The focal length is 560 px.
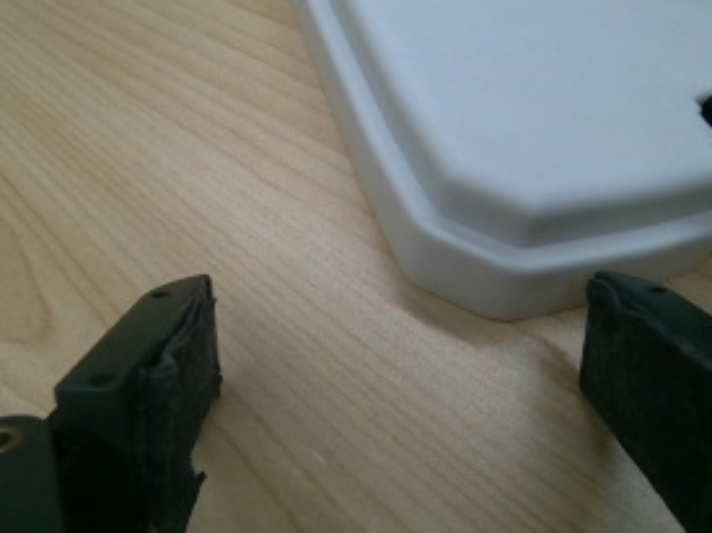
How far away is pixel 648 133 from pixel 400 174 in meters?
0.04

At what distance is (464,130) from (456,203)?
0.01 meters

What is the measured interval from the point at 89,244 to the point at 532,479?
101 mm

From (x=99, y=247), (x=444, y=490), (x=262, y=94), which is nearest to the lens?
(x=444, y=490)

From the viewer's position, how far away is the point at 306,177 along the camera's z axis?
0.430 ft

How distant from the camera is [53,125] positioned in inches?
5.41

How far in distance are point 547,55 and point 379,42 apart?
3.3 centimetres

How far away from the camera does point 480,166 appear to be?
9.6 cm

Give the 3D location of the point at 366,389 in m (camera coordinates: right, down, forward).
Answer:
(0.002, 0.023, 0.106)

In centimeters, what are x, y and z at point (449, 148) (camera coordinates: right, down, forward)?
(1.6, -2.0, 9.8)

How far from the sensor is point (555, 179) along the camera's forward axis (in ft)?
0.31

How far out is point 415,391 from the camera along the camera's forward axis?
0.348 feet

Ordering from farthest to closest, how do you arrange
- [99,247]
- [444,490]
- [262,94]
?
[262,94]
[99,247]
[444,490]

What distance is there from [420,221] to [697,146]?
5.0 centimetres

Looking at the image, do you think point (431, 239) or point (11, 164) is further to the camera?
point (11, 164)

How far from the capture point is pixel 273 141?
0.448 ft

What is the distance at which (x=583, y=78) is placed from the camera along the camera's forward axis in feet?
0.35

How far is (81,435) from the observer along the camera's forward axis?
6.2 cm

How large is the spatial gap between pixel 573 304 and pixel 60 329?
0.10m

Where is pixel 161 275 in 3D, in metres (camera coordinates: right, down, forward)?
(-0.041, 0.002, 0.117)

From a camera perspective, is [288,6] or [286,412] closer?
[286,412]

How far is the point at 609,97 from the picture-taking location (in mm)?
105

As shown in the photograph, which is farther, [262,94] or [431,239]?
[262,94]
